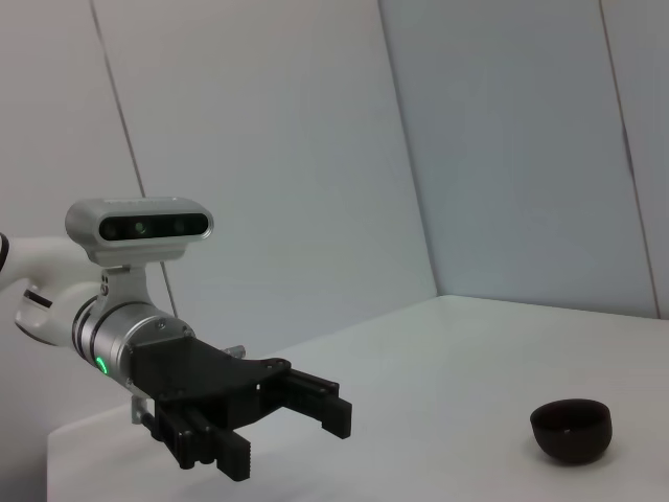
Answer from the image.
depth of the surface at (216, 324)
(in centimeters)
86.1
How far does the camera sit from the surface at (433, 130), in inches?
35.8
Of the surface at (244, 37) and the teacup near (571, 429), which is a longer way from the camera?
surface at (244, 37)
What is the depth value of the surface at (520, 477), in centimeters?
42.0
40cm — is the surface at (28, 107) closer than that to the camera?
no
